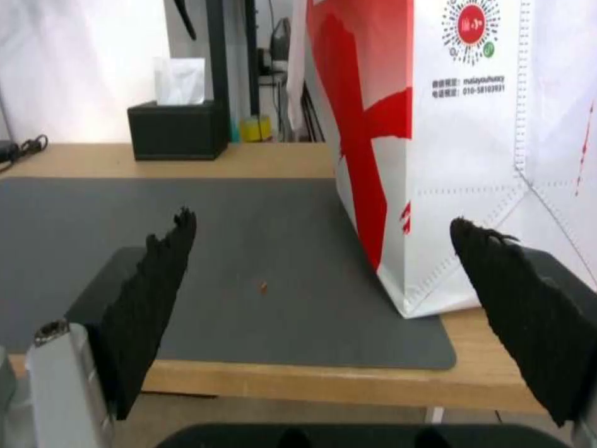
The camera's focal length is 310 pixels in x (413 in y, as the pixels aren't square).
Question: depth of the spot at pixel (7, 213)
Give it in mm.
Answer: Looks like 523 mm.

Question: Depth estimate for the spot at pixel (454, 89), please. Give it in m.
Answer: Around 0.251 m.

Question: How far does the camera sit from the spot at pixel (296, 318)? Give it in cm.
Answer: About 31.3 cm from the camera.

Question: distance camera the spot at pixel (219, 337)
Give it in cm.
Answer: Estimated at 29.7 cm.

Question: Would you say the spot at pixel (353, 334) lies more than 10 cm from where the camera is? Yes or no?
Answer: Yes

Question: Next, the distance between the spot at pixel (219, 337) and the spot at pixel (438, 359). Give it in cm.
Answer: Roughly 20.1 cm in a straight line.

